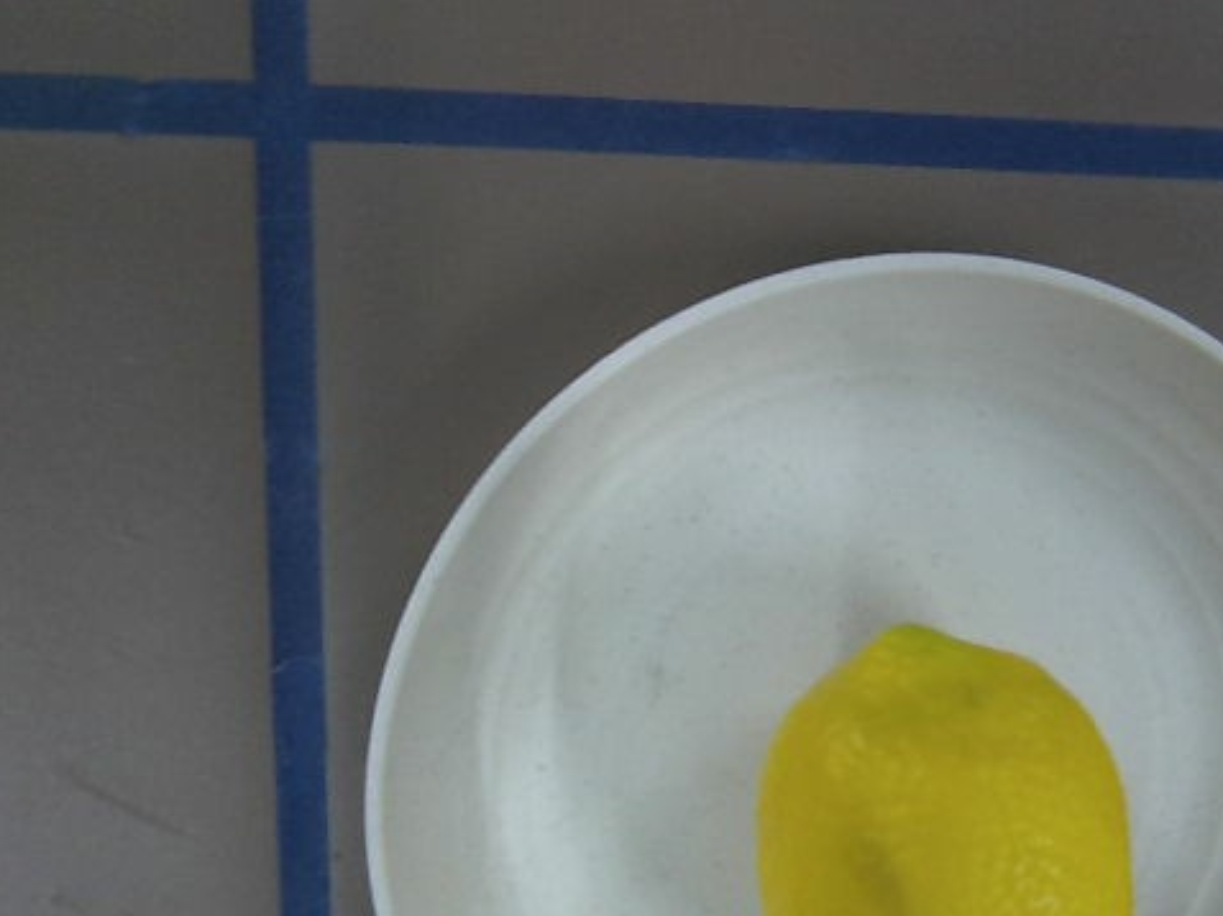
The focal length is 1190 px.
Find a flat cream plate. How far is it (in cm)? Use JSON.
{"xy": [625, 748], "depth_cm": 23.4}
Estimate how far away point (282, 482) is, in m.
0.23
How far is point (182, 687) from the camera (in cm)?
22.9
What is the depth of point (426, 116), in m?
0.22
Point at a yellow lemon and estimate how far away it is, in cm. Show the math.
Position in the image: (942, 873)
Endpoints: (761, 881), (1129, 881)
Span in the image = 1129 - 761 = 368 px
Actual span: about 6.0 cm
Depth = focal length * actual span / span in the image = 1190 * 6.0 / 368 = 19.4 cm
